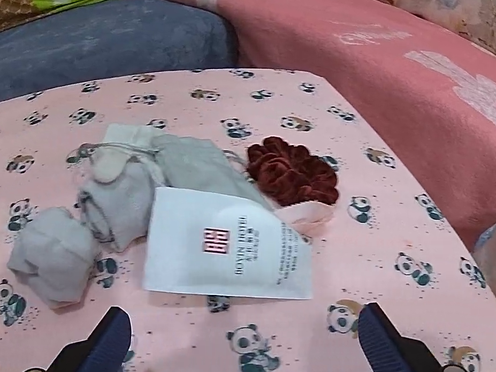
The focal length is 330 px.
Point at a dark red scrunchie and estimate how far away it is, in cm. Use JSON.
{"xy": [291, 176], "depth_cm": 24.5}
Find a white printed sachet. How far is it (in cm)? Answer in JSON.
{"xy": [231, 251], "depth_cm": 19.8}
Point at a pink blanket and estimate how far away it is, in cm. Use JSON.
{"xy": [452, 93], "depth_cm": 39.5}
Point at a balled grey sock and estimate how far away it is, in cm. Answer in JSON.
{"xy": [49, 260], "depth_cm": 17.5}
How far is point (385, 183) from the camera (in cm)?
30.2
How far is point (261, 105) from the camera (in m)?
0.367
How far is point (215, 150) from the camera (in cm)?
27.1
